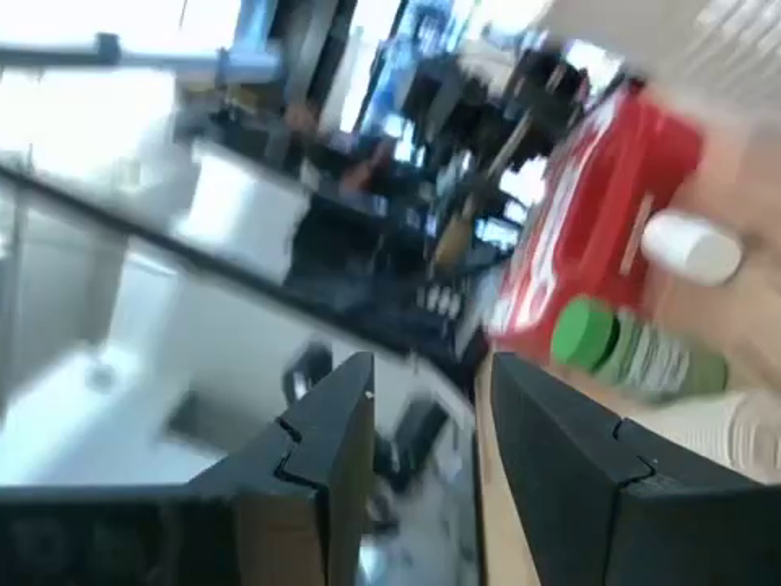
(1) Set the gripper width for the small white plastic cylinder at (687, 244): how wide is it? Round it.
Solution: roughly 4 cm
